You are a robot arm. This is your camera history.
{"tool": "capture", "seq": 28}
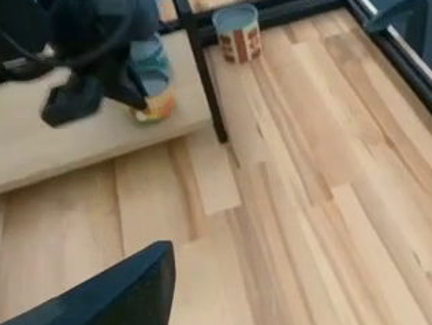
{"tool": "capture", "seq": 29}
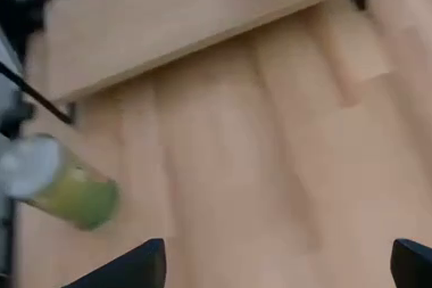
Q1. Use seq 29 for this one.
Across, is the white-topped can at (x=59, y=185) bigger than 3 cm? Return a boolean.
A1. True

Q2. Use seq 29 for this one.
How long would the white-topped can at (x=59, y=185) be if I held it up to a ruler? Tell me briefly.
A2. Around 11.9 cm, longest side.

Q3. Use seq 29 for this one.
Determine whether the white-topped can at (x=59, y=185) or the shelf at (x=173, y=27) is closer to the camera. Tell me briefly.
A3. The white-topped can, by the look of it.

